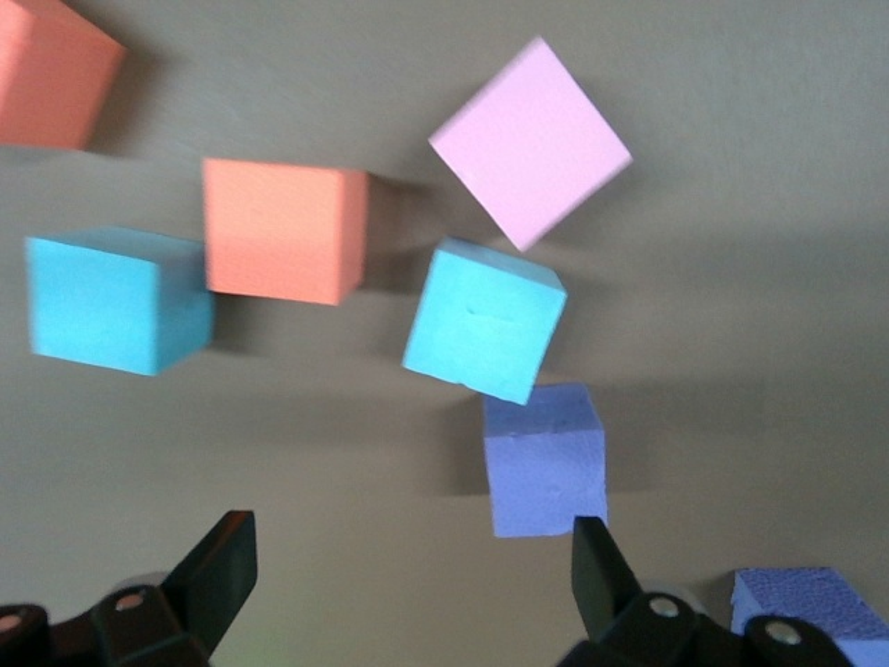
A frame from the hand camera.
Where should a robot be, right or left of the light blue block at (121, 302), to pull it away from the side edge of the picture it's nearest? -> right
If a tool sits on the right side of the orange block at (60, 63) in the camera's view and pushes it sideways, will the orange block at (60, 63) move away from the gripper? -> yes
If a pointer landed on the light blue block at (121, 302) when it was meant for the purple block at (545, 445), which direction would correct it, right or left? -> right
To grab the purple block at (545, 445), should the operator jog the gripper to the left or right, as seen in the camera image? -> right
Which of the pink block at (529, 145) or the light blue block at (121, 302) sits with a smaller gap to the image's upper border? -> the pink block
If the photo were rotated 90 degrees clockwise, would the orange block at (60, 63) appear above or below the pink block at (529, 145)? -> above
